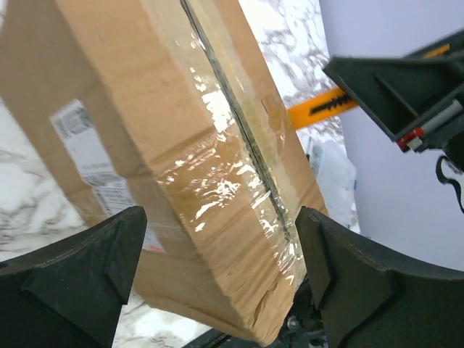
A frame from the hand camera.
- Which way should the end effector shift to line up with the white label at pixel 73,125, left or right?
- Left, judging by the image.
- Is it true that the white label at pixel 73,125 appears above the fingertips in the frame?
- Yes.
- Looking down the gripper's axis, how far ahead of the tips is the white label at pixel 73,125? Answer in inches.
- The white label at pixel 73,125: 2.9 inches.
